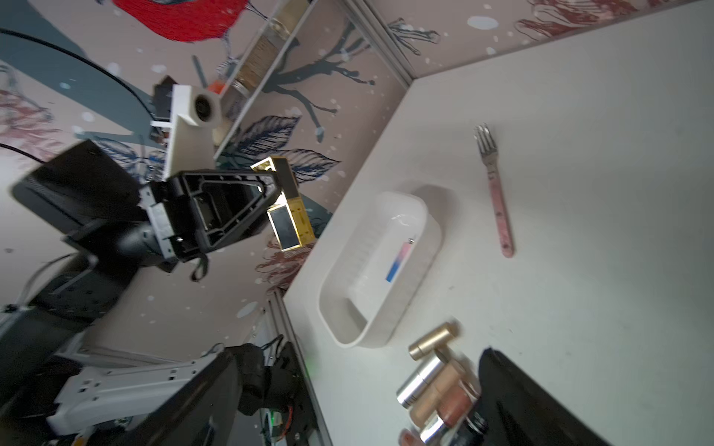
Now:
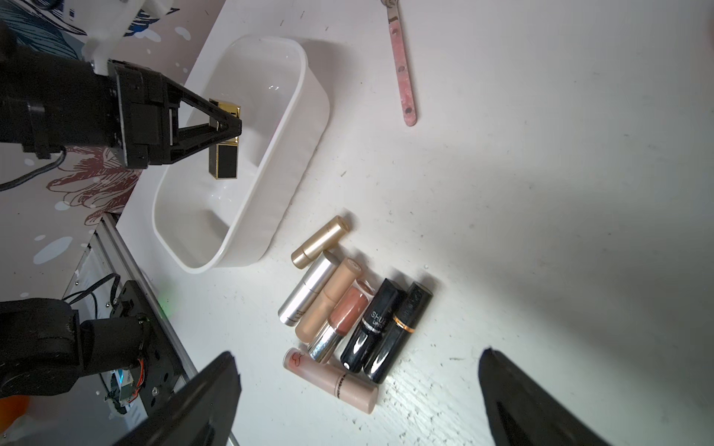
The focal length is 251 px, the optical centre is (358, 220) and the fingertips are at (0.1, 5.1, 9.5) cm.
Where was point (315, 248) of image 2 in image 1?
[428, 345]
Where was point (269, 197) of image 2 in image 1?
[394, 299]
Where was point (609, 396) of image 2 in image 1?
out of view
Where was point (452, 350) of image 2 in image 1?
out of view
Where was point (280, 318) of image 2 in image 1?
[398, 399]
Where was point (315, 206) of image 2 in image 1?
[428, 310]
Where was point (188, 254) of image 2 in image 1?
[337, 331]
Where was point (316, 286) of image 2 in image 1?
[427, 378]
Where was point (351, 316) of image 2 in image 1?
[456, 412]
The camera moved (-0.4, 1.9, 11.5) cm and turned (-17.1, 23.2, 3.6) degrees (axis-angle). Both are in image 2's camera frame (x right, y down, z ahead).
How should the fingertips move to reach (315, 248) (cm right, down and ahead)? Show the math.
In image 1: (428, 345)
Lens distortion: small, but non-square pixels can throw off triangulation
Depth ≈ 24.6 cm
Right of the camera ≈ -4.2 cm
Down from the camera ≈ 2.5 cm
From the fingertips = (right, down, depth) − fingertips = (-4.2, 2.5, 24.6) − (0.1, 5.1, 9.5) = (-4.3, -2.6, 15.1) cm
Between the fingers? no
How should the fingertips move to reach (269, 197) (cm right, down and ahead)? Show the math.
In image 1: (394, 299)
Lens distortion: small, but non-square pixels can throw off triangulation
Depth ≈ 25.7 cm
Right of the camera ≈ -9.1 cm
Down from the camera ≈ -2.2 cm
From the fingertips = (right, down, depth) − fingertips = (-9.1, -2.2, 25.7) − (0.1, 5.1, 9.5) = (-9.2, -7.3, 16.2) cm
Between the fingers? no
